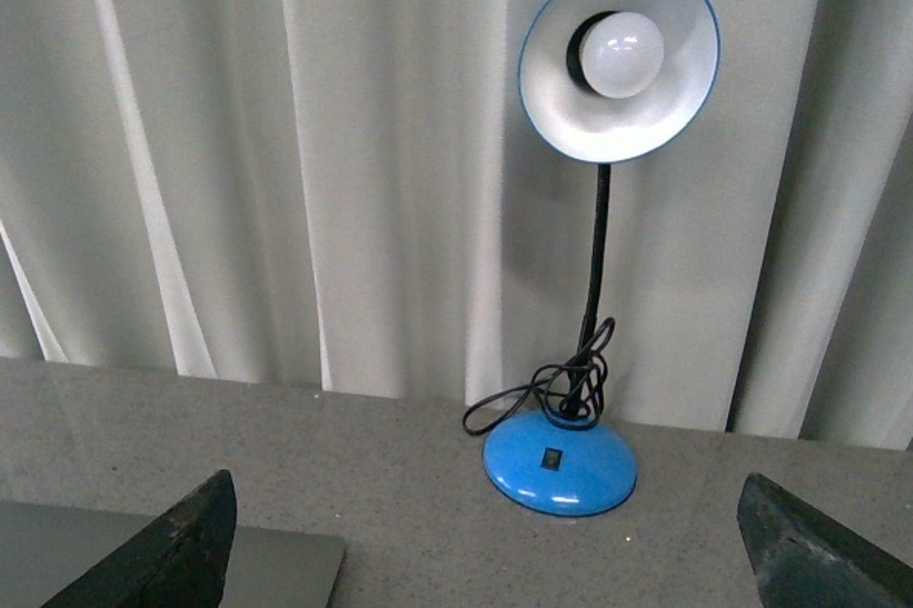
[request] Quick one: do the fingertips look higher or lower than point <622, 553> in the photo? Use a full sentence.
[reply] The fingertips are higher in the photo.
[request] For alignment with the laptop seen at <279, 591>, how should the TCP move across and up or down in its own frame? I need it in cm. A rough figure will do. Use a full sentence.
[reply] In the gripper's own frame, pointing the fingers straight at the laptop seen at <279, 591> calls for a shift of 11 centimeters left and 29 centimeters down.
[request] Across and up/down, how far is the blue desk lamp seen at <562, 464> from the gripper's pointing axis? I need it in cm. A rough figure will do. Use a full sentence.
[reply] The in-plane displacement from the gripper axis to the blue desk lamp seen at <562, 464> amounts to 11 centimeters right and 28 centimeters down.
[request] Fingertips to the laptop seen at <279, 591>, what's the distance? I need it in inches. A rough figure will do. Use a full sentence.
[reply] From the end effector fingertips to the laptop seen at <279, 591> it is 15 inches.
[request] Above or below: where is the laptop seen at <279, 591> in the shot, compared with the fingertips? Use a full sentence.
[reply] The laptop seen at <279, 591> appears below the fingertips in the shot.
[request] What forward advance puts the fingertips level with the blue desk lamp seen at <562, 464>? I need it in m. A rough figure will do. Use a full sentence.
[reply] To be level with the blue desk lamp seen at <562, 464>, the gripper must still advance 0.33 meters.
